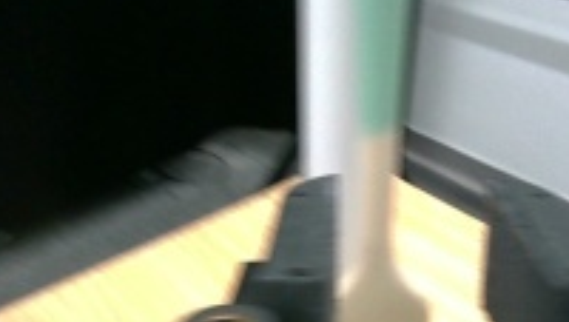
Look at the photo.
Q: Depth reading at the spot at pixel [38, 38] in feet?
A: 4.5
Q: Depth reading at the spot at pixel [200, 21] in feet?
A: 5.3
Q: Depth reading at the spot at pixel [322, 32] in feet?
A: 0.5
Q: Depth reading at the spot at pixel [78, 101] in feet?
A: 4.9
